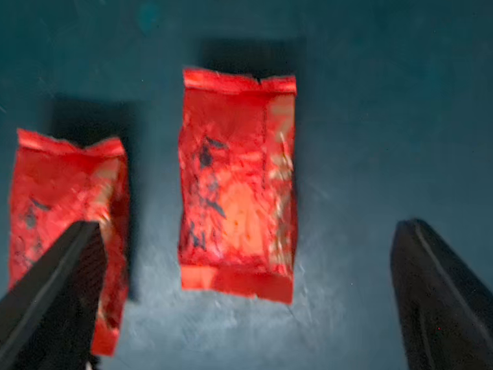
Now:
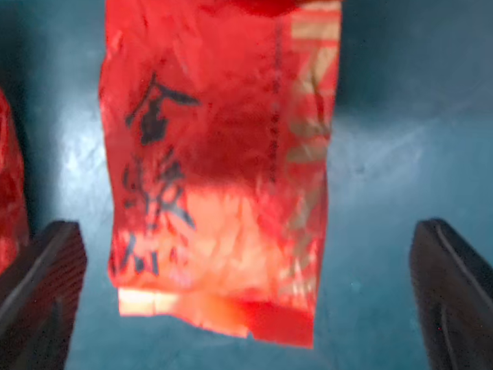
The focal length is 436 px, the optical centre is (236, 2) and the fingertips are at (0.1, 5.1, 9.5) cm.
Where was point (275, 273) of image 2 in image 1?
[267, 246]
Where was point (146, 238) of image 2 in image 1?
[199, 224]
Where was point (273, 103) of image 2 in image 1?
[264, 147]
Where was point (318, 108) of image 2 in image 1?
[286, 150]
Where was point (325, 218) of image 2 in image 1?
[295, 217]
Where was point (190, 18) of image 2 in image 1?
[223, 105]
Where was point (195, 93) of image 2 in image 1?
[226, 144]
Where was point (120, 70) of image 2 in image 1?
[190, 132]
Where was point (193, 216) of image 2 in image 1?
[224, 210]
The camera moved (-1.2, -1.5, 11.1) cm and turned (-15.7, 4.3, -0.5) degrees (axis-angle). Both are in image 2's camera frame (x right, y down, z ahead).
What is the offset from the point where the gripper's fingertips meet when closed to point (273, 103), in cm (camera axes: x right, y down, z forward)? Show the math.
In image 1: (264, 147)
Lens distortion: small, but non-square pixels can throw off triangulation
Depth ≈ 9.1 cm
Right of the camera = (x − centre x) × depth ÷ focal length = (273 − 236) × 9.1 ÷ 436 = 0.8 cm
Down from the camera = (y − centre y) × depth ÷ focal length = (103 − 2) × 9.1 ÷ 436 = 2.1 cm
Offset = (right, down, depth) − fingertips = (0.8, 2.1, 9.1) − (0.1, 5.1, 9.5) = (0.7, -3.0, -0.4) cm
If I closed now, would that point be between the fingertips? no
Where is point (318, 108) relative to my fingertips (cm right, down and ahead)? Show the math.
In image 1: (286, 150)
Lens distortion: small, but non-square pixels can throw off triangulation
Depth ≈ 9.2 cm
Right of the camera = (x − centre x) × depth ÷ focal length = (318 − 236) × 9.2 ÷ 436 = 1.7 cm
Down from the camera = (y − centre y) × depth ÷ focal length = (108 − 2) × 9.2 ÷ 436 = 2.2 cm
Offset = (right, down, depth) − fingertips = (1.7, 2.2, 9.2) − (0.1, 5.1, 9.5) = (1.6, -2.9, -0.3) cm
If I closed now, would that point be between the fingertips? no
